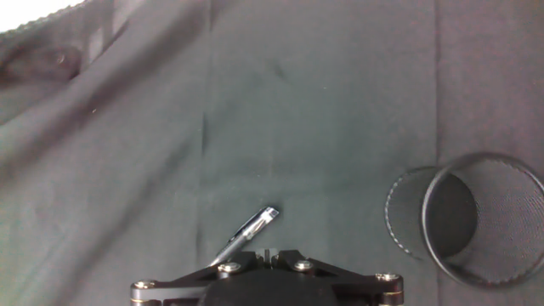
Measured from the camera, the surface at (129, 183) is 35 centimeters away.
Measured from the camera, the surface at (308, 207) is 34 centimeters away.
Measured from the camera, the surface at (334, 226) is 34 centimeters away.
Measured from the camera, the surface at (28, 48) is 32 centimeters away.
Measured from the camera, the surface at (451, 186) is 34 centimeters away.
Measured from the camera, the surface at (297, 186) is 35 centimeters away.
